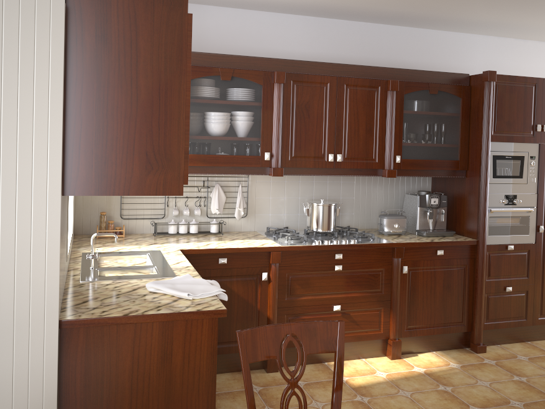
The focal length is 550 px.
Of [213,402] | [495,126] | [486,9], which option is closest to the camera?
[213,402]

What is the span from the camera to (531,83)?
4085 millimetres

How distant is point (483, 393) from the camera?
3.43 m

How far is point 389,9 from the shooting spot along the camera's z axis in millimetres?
3806

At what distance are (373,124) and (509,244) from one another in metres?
1.41

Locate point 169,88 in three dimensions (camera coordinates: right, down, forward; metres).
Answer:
(-0.39, -0.44, 2.05)

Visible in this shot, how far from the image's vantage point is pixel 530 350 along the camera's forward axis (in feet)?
13.7

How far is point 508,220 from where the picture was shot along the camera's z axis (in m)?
4.15

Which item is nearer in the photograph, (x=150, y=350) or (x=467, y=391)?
(x=150, y=350)

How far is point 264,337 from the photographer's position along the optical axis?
1608mm

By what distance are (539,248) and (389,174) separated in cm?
140

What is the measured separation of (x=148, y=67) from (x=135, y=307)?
926 mm

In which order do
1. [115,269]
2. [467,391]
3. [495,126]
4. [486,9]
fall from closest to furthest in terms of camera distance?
[115,269], [467,391], [486,9], [495,126]

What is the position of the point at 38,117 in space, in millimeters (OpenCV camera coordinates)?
(-778, -290, 1807)

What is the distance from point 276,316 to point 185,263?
91 cm

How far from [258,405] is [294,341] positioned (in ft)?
5.57

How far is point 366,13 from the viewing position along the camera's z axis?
3.93 meters

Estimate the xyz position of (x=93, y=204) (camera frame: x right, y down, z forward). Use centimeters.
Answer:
(-122, 0, 375)

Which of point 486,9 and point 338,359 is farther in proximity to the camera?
point 486,9

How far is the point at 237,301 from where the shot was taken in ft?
11.6

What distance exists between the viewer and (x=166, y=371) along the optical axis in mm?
2150

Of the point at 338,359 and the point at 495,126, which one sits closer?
the point at 338,359

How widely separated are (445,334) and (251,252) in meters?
1.65
